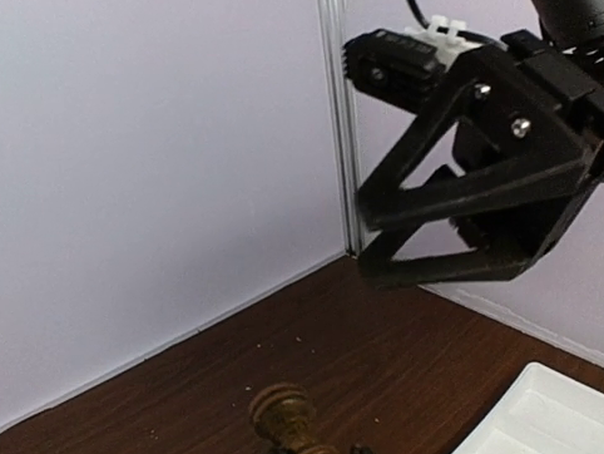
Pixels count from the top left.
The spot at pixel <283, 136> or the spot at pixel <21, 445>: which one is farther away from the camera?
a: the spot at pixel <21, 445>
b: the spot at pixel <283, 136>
b: the spot at pixel <283, 136>
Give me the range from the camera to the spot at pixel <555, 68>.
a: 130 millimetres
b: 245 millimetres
a: 130 millimetres
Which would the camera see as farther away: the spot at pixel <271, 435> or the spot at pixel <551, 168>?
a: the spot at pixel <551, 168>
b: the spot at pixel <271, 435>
a: the spot at pixel <551, 168>
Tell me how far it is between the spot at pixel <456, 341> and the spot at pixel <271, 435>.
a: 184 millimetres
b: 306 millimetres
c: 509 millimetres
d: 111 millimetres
c: 509 millimetres
